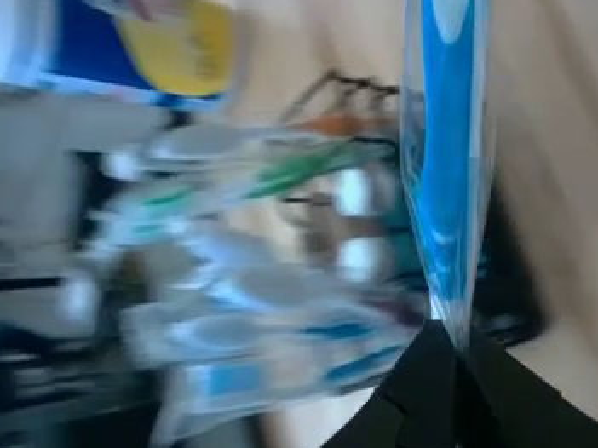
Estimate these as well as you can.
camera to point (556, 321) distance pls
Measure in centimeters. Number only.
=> 27.9
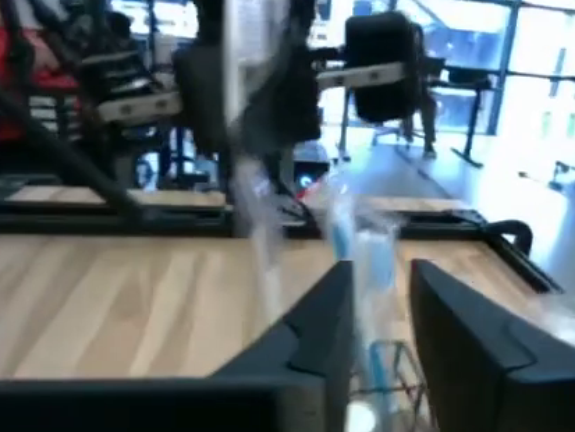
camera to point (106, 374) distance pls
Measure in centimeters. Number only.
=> 39.9
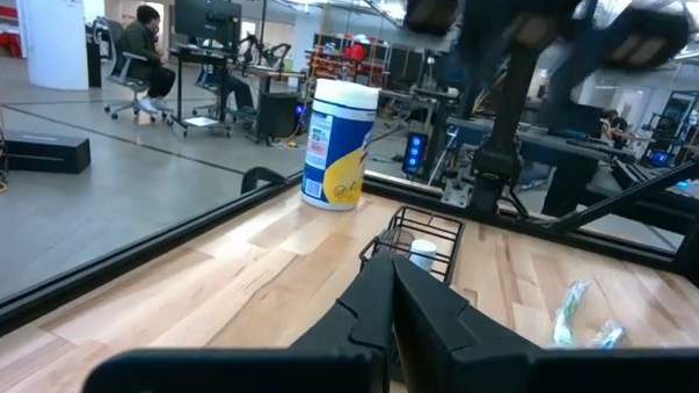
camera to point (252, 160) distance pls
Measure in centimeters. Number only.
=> 362.7
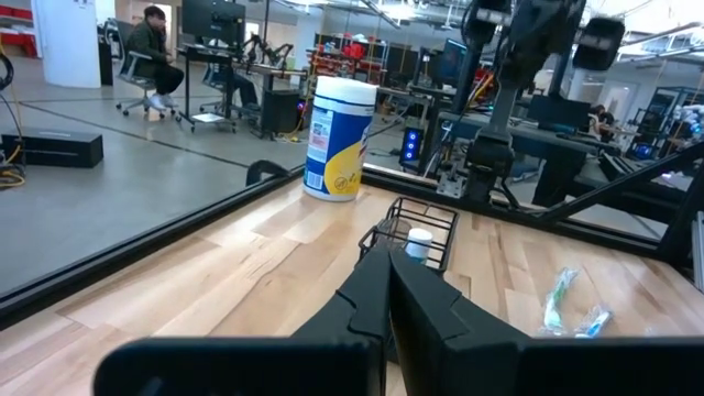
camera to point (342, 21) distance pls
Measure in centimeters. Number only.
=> 442.7
